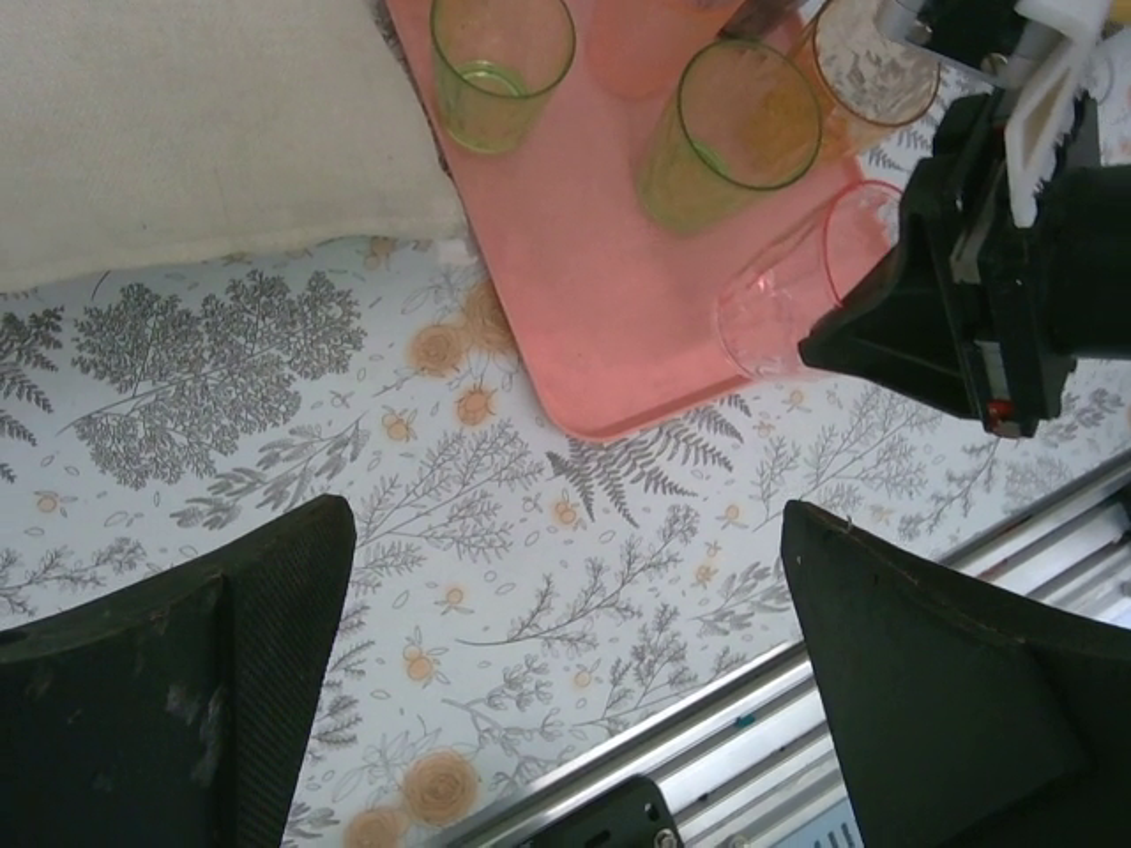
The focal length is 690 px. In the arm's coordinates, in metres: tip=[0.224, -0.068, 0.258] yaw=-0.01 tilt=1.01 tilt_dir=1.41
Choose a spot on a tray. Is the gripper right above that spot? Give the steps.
Tray: at (584, 338)
Spot straight below the gripper: (464, 513)
Gap right in the picture ≈ 0.069 m
Gap up in the picture ≈ 0.105 m
Picture right, in the arm's axes = (cos(yaw), sin(yaw)) = (cos(-0.01), sin(-0.01)) = (1.000, -0.010)
Picture up, in the arm's axes = (-sin(yaw), cos(yaw)) = (0.010, 1.000)
Move = gap right · picture right + gap up · picture up = 0.069 · (1.000, -0.010) + 0.105 · (0.010, 1.000) = (0.070, 0.104) m
Target = tip + move = (0.224, -0.068) + (0.070, 0.104) = (0.294, 0.036) m
Distance to move = √(0.070² + 0.104²) = 0.125 m
Lined up (within 0.02 m)? 0.125 ≥ 0.02, so no
